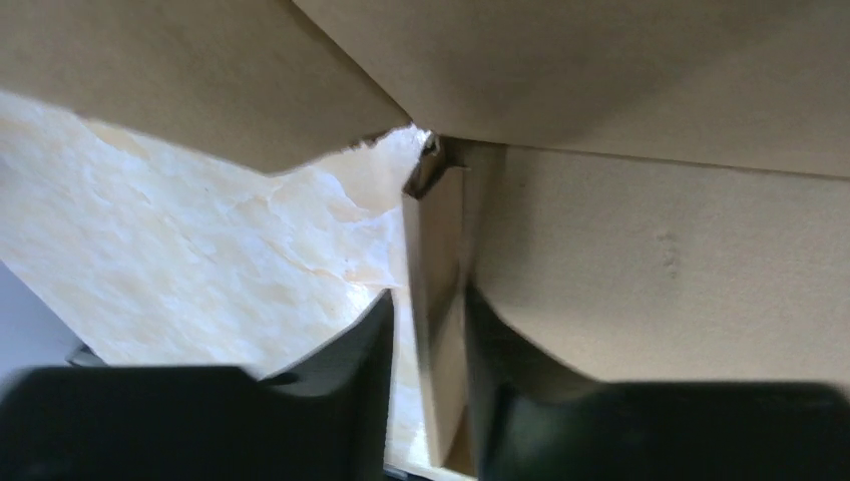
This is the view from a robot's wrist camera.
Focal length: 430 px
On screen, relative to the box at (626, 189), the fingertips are lower.
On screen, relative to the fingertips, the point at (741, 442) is lower.
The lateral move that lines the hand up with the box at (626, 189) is 0.050 m right.
